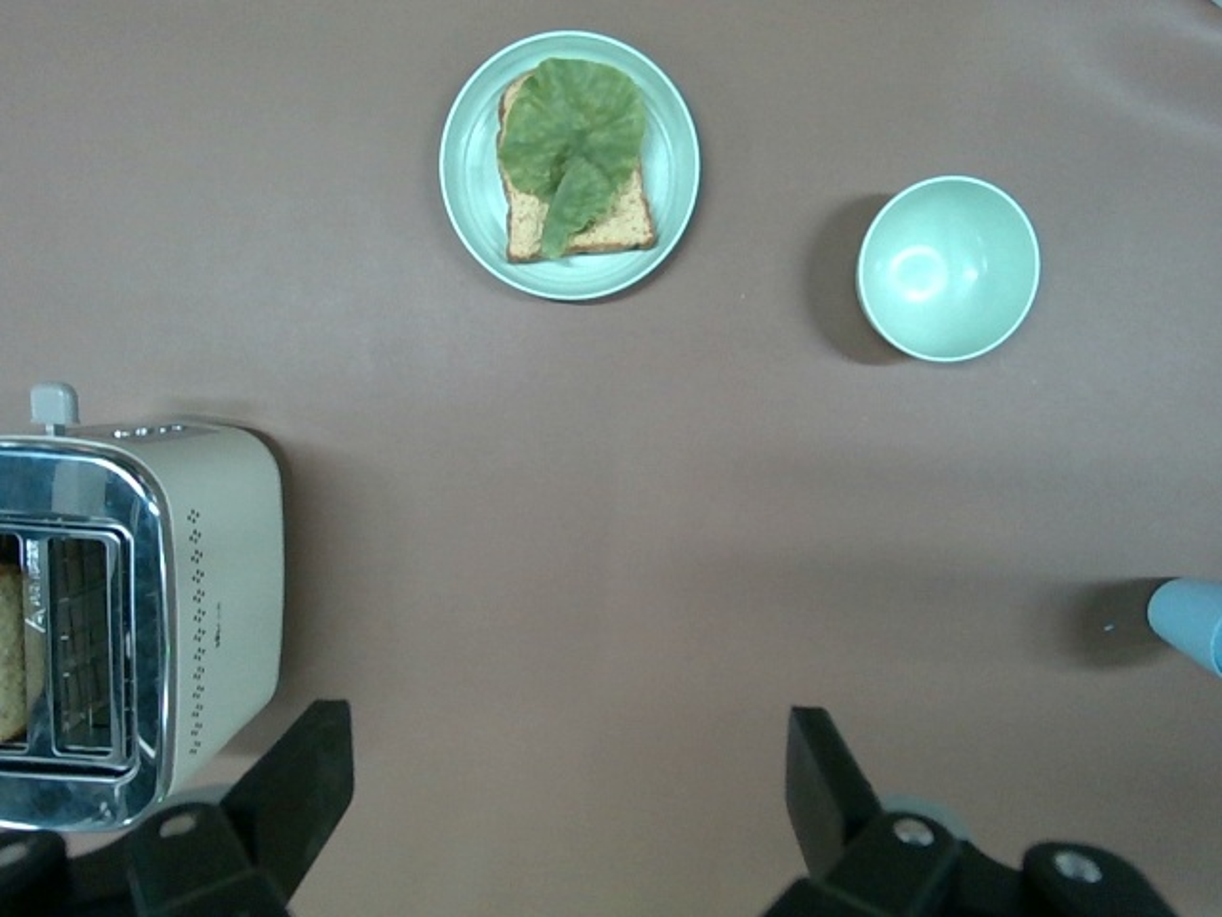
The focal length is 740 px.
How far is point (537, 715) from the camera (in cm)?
64.4
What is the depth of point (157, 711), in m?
0.46
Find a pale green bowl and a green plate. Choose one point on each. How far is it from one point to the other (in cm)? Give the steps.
Pale green bowl: at (949, 268), depth ≈ 58.6 cm
Green plate: at (468, 161), depth ≈ 57.1 cm
Difference in the image plane ≈ 38.8 cm
Depth difference = 58.6 - 57.1 = 1.5 cm
Distance = √(difference in the image plane² + depth difference²) = √(38.8² + 1.5²) = 38.8 cm
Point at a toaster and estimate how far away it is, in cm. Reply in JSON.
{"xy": [212, 595], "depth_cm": 49.8}
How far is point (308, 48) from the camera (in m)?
0.57
